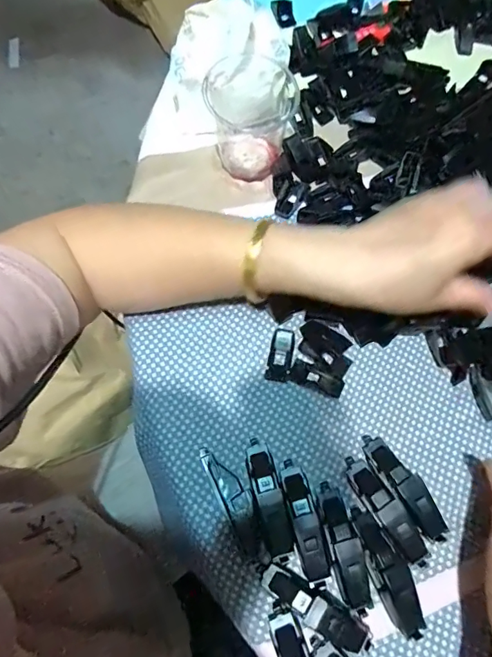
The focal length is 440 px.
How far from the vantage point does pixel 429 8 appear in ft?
1.53

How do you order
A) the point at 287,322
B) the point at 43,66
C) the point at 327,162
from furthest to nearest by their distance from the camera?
the point at 43,66
the point at 327,162
the point at 287,322

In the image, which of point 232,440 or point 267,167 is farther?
point 267,167

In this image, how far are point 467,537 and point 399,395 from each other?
0.350 feet

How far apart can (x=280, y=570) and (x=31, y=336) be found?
0.21m

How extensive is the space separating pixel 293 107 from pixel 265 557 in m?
0.38

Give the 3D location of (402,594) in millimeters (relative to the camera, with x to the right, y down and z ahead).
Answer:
(101, 171, 265)

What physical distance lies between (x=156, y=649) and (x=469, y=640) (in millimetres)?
229

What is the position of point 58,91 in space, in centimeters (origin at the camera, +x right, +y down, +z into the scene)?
(-66.3, -84.6, 170.9)

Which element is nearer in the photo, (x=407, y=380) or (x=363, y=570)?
(x=363, y=570)

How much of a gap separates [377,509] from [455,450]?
0.07 metres

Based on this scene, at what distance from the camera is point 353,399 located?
1.065 ft

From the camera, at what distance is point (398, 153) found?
1.307ft

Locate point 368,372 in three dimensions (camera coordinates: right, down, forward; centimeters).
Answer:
(9.6, 3.6, 33.2)

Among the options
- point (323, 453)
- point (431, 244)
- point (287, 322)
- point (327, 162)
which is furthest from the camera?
point (327, 162)

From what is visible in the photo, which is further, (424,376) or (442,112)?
(442,112)

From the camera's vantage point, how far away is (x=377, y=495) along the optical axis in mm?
291

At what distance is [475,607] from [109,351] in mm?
912

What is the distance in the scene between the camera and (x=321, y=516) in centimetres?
28.7

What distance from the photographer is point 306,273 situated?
27.6cm

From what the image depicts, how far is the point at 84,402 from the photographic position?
92.1cm

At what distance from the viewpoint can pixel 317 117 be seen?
0.43m

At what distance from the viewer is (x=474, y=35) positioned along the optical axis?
1.536ft
